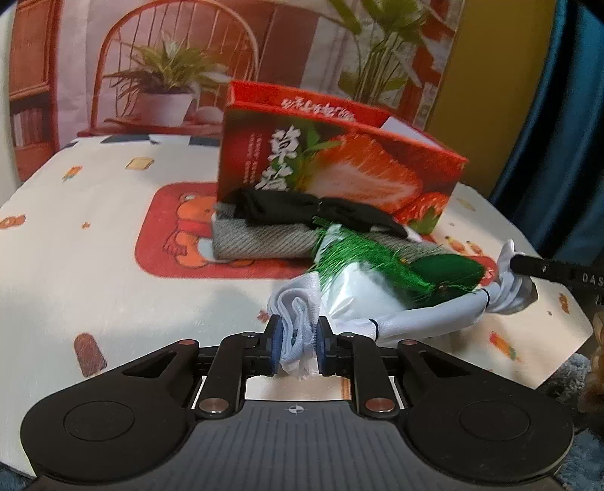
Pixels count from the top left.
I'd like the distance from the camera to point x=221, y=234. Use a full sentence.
Seen from the camera, point x=221, y=234 lies at a depth of 23.4 cm.
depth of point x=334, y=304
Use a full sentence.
From the lens, point x=334, y=304 is about 21.7 cm away.
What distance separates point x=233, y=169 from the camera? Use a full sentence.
Point x=233, y=169 appears at a camera distance of 25.5 cm.
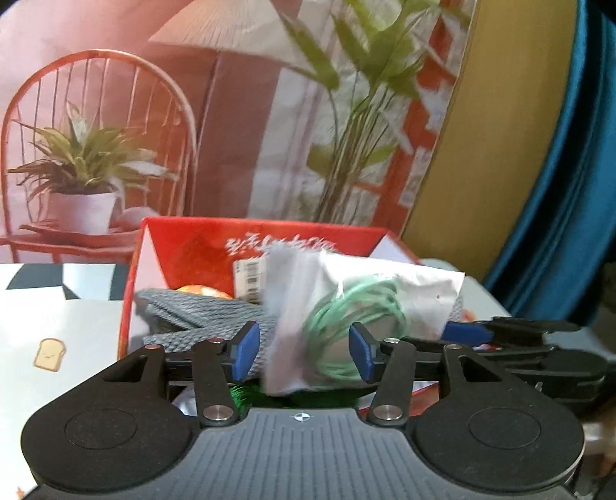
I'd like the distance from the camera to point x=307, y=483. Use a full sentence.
Seen from the camera, point x=307, y=483 lies at a depth of 3.9 cm.
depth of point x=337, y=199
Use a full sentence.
From the lens, point x=337, y=199 is about 56.2 cm away.
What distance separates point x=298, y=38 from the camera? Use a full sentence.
Point x=298, y=38 appears at a camera distance of 35.5 cm.
